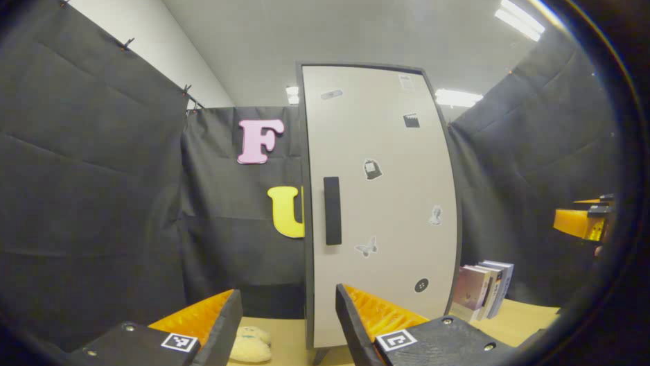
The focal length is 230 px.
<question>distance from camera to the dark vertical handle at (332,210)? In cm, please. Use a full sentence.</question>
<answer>Along the camera's viewing axis, the dark vertical handle at (332,210) is 50.8 cm out.</answer>
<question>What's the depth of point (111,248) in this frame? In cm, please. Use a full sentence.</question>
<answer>In camera coordinates, point (111,248) has a depth of 54.0 cm.</answer>
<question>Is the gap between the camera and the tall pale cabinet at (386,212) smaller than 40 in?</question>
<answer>Yep</answer>
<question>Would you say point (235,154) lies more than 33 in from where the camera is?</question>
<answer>Yep</answer>
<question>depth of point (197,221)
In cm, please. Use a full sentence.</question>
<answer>The distance between the lens and point (197,221) is 106.2 cm.</answer>
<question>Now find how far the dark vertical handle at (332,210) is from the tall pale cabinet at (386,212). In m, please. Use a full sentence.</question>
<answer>The tall pale cabinet at (386,212) and the dark vertical handle at (332,210) sit about 0.141 m from each other.</answer>
